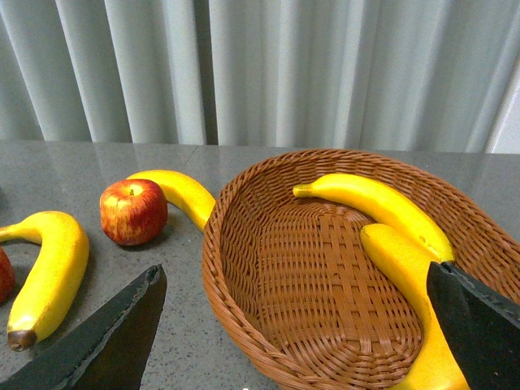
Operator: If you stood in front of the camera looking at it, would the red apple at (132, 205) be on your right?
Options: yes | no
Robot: yes
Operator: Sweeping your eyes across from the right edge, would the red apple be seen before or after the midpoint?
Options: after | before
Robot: after
